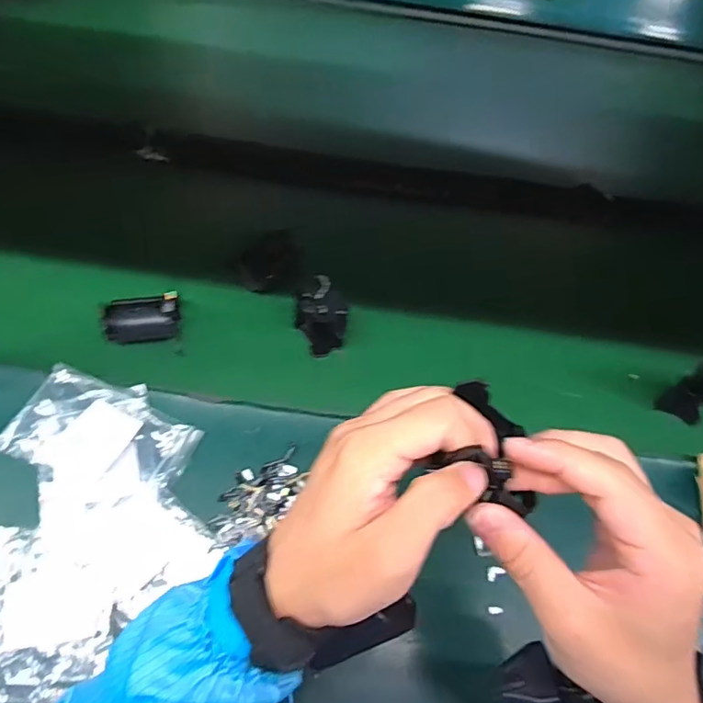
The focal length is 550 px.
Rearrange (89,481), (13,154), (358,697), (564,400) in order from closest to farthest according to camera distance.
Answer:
(358,697), (89,481), (564,400), (13,154)

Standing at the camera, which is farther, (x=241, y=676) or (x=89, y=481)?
(x=89, y=481)

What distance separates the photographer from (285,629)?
0.243m

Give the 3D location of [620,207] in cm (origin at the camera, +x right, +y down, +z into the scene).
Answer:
(41.9, -22.1, 86.8)

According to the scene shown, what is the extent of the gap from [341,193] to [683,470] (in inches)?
21.02

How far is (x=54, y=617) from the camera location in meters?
0.429

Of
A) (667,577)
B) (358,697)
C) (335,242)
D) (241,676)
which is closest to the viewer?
(667,577)

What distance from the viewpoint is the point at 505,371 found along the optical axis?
572 millimetres

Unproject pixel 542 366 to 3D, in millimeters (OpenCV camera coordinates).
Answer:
(197, 16, 558)

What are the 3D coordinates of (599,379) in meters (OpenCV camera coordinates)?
(0.247, 0.029, 0.538)

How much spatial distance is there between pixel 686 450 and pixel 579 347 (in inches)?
5.86

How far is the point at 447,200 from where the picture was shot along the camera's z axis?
73.8 cm

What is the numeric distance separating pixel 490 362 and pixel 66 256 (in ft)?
1.699

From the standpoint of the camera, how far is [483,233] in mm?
735

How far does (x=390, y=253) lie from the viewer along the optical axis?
77.4 cm

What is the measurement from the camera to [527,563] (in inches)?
9.30

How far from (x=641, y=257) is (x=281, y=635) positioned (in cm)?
84.0

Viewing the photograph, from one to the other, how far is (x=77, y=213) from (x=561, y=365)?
59.4cm

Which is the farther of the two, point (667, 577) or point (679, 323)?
point (679, 323)

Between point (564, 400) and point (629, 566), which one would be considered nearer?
point (629, 566)

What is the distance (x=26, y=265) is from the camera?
649 mm

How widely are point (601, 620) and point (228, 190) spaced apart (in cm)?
71.2

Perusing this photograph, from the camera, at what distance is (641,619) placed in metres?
0.212
